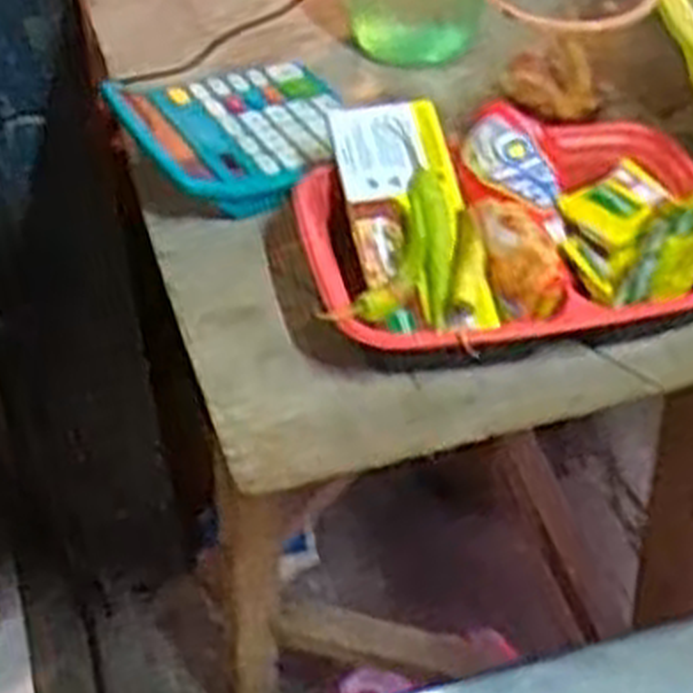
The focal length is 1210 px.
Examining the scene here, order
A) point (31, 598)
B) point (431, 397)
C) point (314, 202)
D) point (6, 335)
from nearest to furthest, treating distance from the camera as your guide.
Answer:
point (431, 397) → point (314, 202) → point (6, 335) → point (31, 598)

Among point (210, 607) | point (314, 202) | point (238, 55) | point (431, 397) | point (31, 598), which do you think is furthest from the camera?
point (210, 607)

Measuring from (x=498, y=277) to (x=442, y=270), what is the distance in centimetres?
3.0

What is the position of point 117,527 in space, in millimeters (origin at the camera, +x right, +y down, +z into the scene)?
(-254, 198, 1356)

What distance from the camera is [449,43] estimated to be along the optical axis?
791mm

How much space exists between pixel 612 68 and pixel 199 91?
0.266 metres

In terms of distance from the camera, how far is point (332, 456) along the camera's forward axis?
1.867 ft

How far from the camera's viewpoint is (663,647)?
67.9 cm

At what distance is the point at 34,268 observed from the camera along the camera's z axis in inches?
46.21

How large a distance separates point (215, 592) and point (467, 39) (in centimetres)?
93.4

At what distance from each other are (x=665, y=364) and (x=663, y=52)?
247 millimetres

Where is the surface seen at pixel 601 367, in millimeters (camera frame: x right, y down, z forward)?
(126, 9, 617)

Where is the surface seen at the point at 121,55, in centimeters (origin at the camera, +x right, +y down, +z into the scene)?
(-16.7, -21.6, 87.6)

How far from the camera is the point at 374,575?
5.236 feet

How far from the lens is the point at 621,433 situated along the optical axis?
1602 mm

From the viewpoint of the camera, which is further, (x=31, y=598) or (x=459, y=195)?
(x=31, y=598)

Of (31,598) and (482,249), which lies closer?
(482,249)

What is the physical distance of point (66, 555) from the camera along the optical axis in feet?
4.446

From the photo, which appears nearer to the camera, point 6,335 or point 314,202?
point 314,202

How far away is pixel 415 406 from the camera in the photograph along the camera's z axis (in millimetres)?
590

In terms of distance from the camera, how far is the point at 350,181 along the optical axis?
0.632m

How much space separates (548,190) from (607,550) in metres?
1.080

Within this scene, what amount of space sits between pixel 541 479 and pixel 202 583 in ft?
1.491
